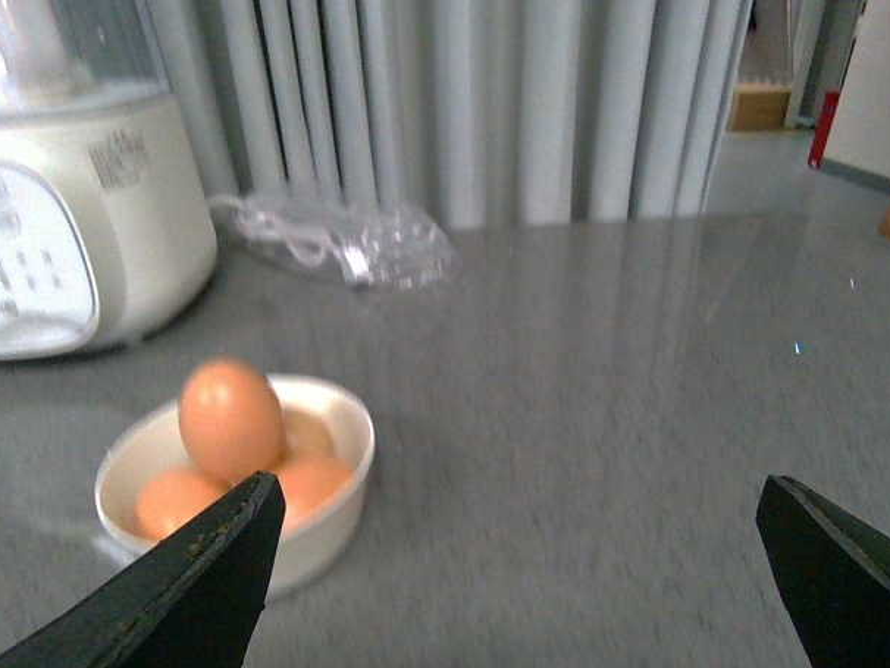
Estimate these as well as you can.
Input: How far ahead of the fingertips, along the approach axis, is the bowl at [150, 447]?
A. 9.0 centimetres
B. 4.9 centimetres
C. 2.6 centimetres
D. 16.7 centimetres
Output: D
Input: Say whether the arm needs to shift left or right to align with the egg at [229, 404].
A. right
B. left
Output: B
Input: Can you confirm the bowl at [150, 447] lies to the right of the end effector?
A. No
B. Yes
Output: A
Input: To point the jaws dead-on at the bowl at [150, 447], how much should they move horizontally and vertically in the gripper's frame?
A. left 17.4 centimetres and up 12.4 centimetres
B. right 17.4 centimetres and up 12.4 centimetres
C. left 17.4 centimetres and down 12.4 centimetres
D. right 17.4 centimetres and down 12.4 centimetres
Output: C
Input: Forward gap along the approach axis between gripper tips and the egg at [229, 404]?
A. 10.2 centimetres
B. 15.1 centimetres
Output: B
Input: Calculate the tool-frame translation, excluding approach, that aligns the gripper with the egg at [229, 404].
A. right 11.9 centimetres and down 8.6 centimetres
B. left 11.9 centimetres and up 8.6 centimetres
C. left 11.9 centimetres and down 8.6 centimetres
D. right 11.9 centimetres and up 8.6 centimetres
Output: C
